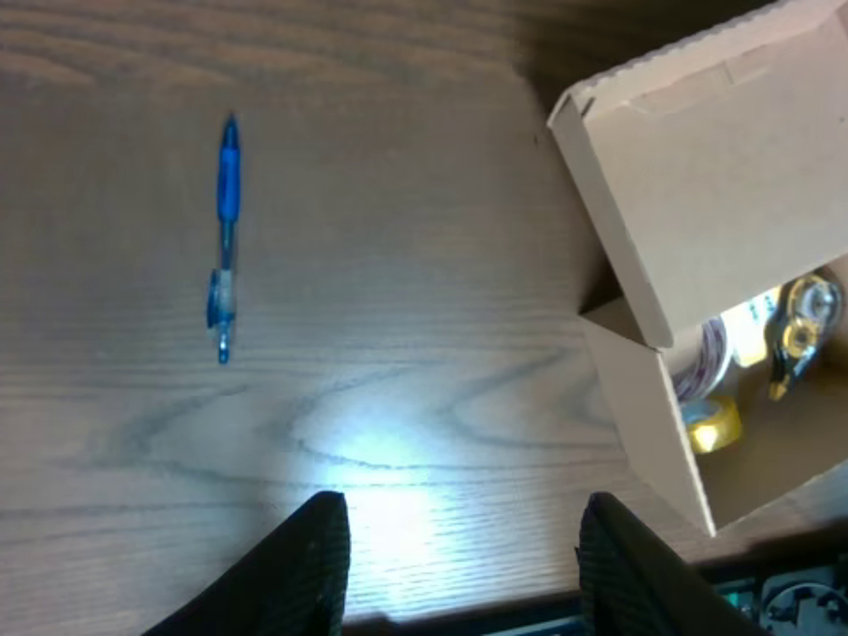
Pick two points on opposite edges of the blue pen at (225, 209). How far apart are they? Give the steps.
Physical size ≈ 13.8 cm
Edge pixels: (219, 348), (230, 115)
Apparent size = √((230 - 219)² + (348 - 115)²) = 233 px
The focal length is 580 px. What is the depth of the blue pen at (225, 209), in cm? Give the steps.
Depth = focal length × physical size / apparent size = 580 × 13.8 / 233 = 34.4 cm
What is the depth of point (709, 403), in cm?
41.1
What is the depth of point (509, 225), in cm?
38.3
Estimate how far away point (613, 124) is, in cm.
31.3
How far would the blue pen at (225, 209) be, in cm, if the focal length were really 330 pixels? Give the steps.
Depth = focal length × physical size / apparent size = 330 × 13.8 / 233 = 19.5 cm
